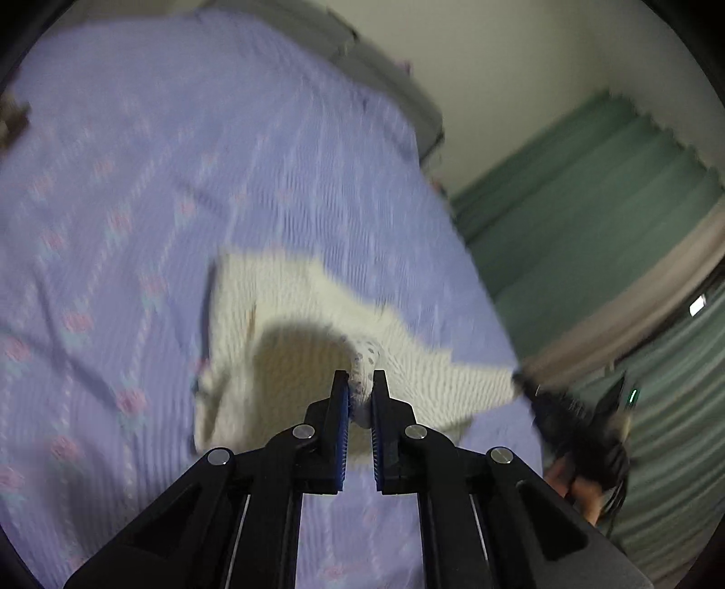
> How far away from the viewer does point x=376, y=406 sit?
0.094 metres
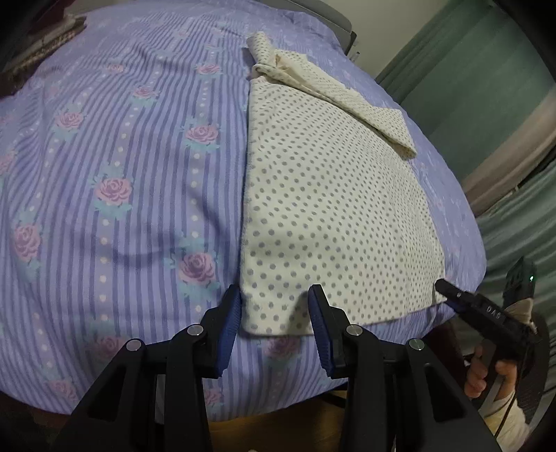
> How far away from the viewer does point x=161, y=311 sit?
0.086 metres
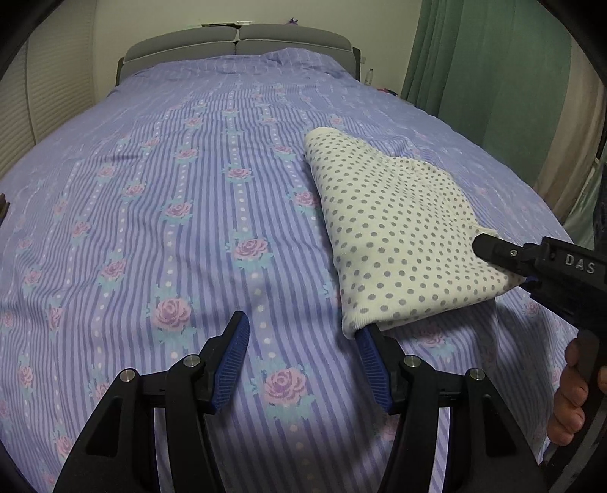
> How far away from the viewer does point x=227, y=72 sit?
0.751 metres
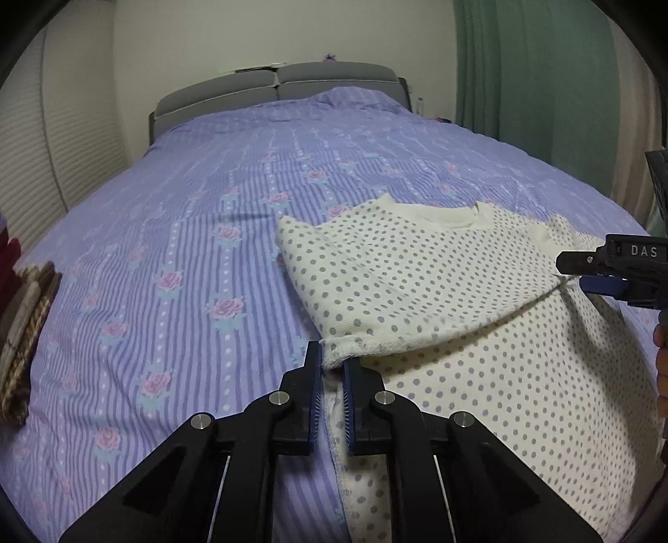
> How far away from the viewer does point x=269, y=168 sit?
0.336 metres
